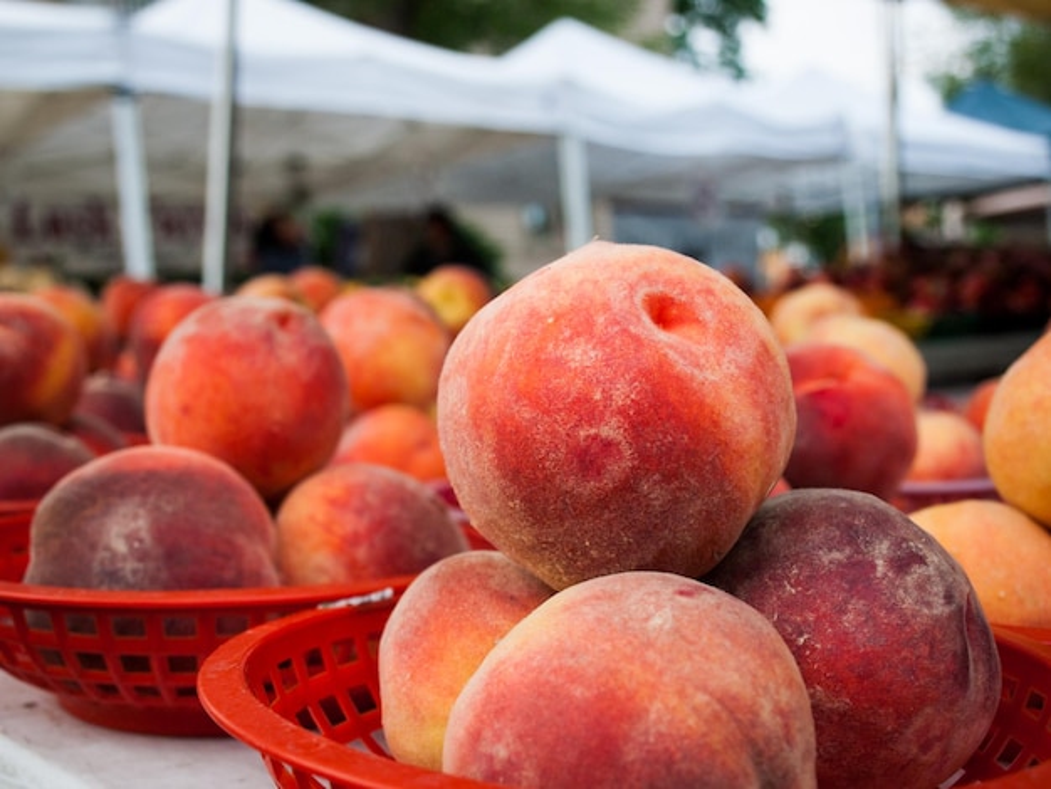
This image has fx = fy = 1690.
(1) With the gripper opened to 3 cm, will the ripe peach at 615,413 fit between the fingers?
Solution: no
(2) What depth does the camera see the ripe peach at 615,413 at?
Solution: 37.0 cm
